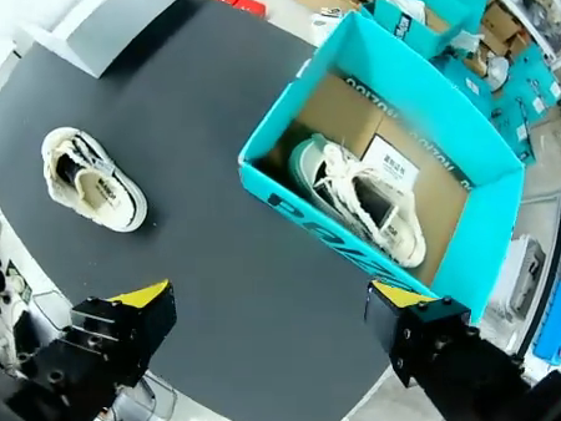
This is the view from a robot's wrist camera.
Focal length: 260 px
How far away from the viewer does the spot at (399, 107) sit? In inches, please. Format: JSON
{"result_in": 15.9}
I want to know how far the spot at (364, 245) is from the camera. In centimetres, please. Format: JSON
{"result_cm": 26.2}
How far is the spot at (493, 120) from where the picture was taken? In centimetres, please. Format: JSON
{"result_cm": 117.3}
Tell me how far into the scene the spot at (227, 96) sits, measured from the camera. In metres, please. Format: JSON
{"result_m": 0.416}
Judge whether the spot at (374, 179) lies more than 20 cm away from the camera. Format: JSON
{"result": true}
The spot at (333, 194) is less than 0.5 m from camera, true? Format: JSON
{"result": true}
